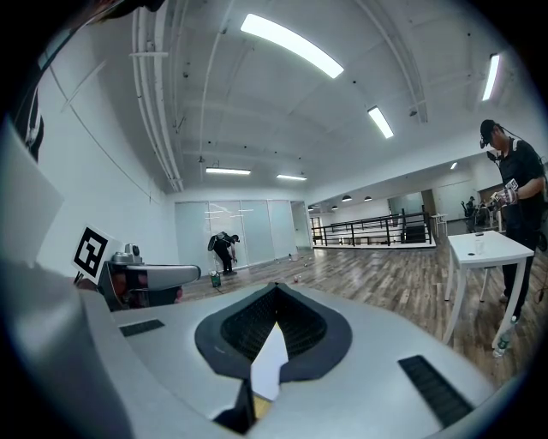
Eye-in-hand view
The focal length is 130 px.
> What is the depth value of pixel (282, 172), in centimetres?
534.6 centimetres
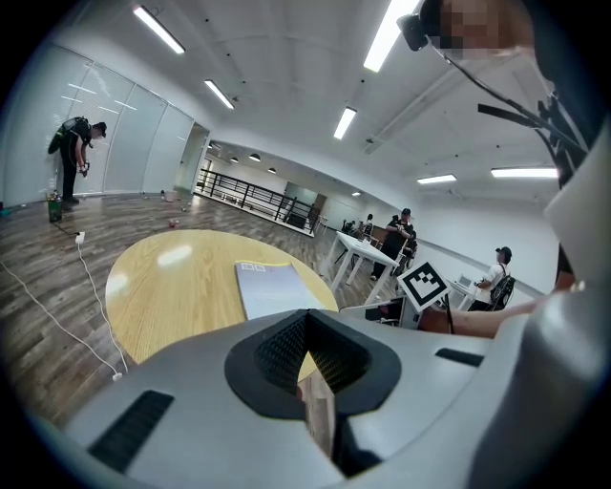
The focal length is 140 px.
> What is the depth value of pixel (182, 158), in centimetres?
360.4 centimetres
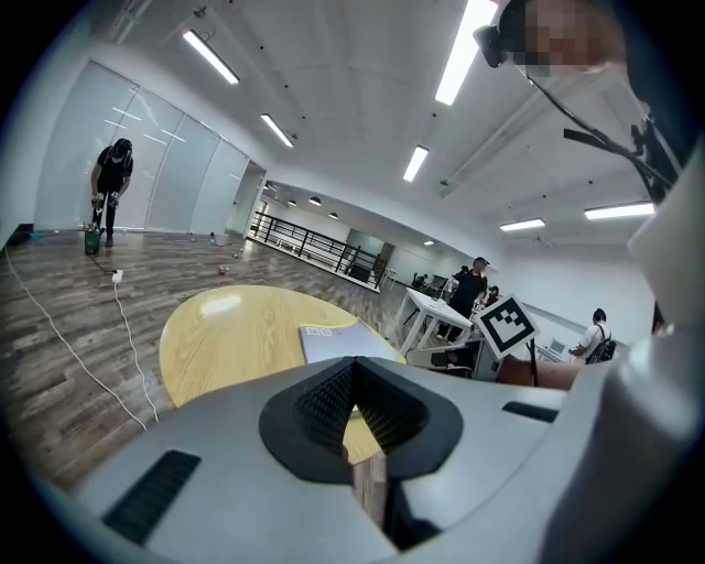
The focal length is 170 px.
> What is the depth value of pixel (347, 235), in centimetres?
563.1 centimetres
